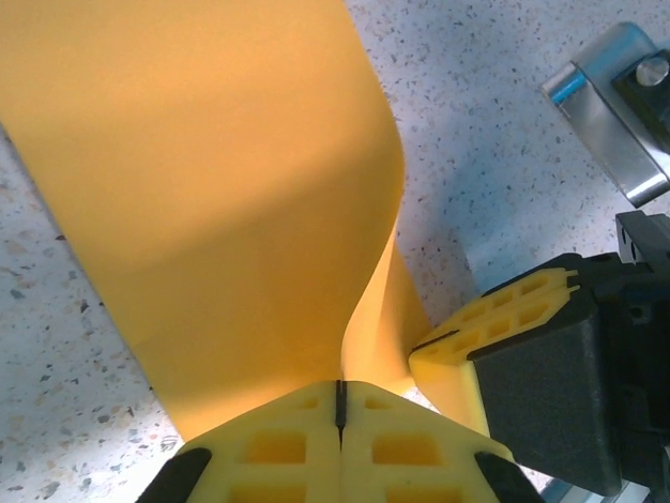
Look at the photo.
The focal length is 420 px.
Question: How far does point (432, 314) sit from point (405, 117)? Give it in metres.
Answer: 0.081m

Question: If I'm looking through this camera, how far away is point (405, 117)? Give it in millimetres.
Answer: 166mm

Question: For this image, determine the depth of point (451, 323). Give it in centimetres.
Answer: 16.0cm

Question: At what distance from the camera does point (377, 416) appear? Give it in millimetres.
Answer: 73mm

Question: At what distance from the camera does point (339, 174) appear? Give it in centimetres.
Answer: 15.2cm

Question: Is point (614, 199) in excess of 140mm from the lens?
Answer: Yes

